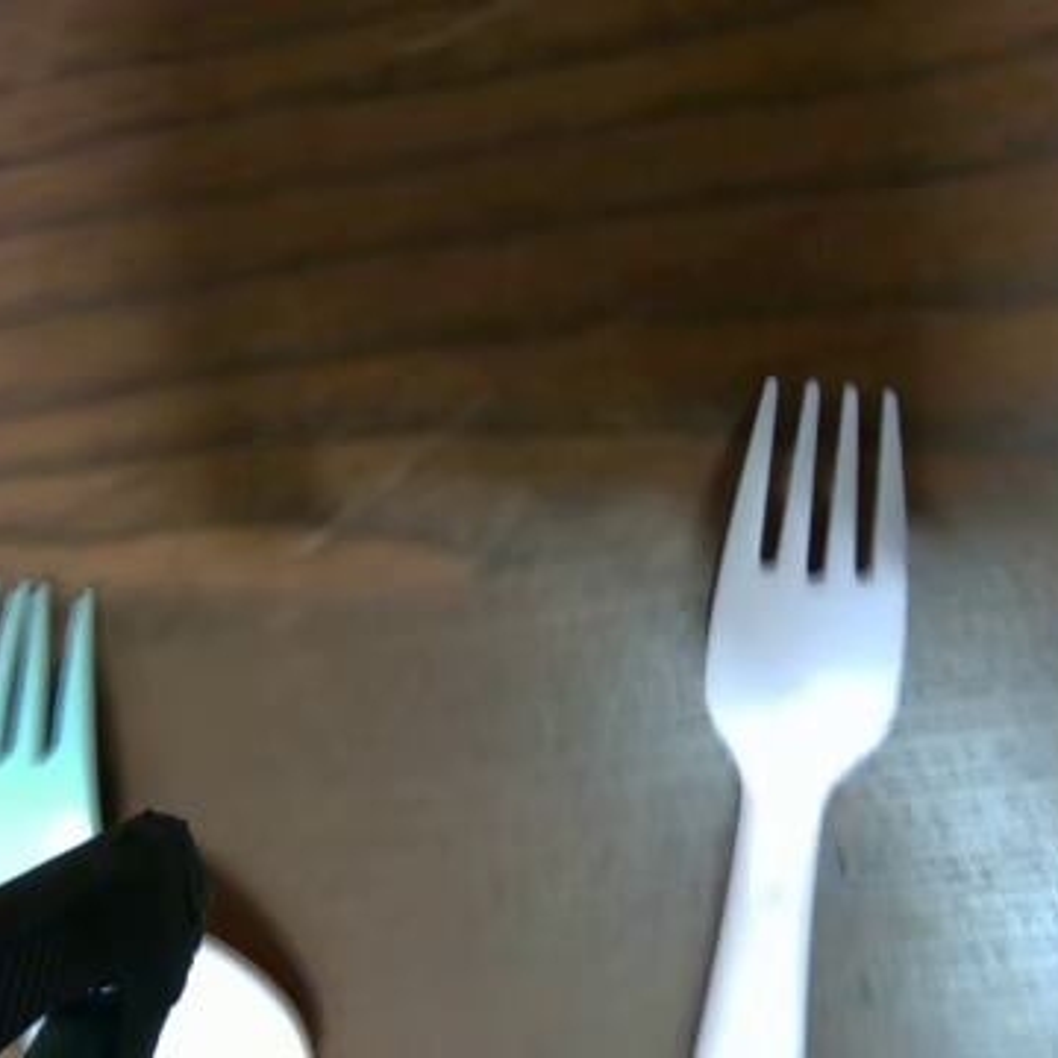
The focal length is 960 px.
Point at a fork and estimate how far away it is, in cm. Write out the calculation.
Pixel: (800, 627)
Opposite edges: (713, 716), (886, 730)
Apparent size = √((886 − 713)² + (730 − 716)²) = 174 px
Real size ≈ 2.3 cm
Depth = focal length × real size / apparent size = 960 × 2.3 / 174 = 12.7 cm
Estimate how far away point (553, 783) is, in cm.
14.6
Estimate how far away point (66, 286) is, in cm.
13.1
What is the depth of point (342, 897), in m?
0.155
